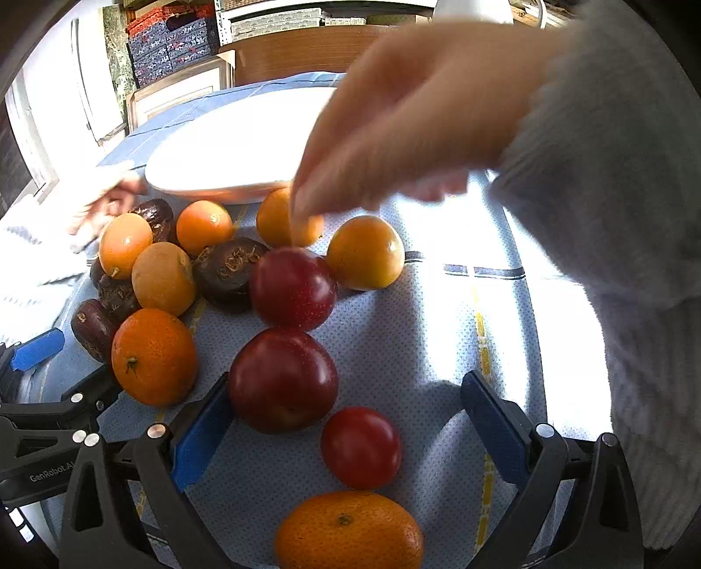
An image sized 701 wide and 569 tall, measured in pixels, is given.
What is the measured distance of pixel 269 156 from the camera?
0.699ft

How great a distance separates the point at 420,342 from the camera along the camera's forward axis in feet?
0.40

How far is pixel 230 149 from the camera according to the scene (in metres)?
0.23

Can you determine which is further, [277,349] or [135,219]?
[135,219]

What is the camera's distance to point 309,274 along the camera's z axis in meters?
0.11

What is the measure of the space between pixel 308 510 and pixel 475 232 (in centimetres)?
17.9

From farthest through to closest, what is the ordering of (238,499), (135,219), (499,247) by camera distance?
(499,247)
(135,219)
(238,499)

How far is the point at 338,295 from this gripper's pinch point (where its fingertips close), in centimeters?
4.0

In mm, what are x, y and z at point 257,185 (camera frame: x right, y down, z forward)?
(-54, -64, 137)

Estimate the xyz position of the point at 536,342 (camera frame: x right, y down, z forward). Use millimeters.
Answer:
(100, 24, 121)

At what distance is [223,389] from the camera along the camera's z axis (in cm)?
9.2

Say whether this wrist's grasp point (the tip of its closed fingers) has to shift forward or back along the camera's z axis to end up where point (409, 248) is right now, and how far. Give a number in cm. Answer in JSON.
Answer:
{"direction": "forward", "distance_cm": 2.5}

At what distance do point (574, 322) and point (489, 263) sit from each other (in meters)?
0.07

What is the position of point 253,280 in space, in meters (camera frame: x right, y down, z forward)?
(-0.042, -0.008, 0.109)

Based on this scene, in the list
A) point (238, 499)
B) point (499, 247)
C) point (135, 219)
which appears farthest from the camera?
point (499, 247)

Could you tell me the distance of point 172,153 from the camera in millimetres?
201

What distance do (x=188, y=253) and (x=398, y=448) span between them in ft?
0.50

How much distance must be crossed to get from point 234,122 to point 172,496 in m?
0.36

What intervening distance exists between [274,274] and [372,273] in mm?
44

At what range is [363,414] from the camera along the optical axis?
8.7cm

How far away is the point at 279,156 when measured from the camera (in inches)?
8.33

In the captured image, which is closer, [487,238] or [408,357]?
[408,357]

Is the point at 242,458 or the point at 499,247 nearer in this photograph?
the point at 242,458

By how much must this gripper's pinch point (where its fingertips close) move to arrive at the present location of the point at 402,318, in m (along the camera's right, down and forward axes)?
(0.023, -0.027, 0.001)

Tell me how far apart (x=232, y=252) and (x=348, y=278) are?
0.202 ft

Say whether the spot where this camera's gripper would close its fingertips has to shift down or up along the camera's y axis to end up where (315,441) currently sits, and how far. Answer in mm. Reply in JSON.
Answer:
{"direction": "down", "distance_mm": 22}

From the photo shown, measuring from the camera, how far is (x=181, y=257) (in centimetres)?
11.8
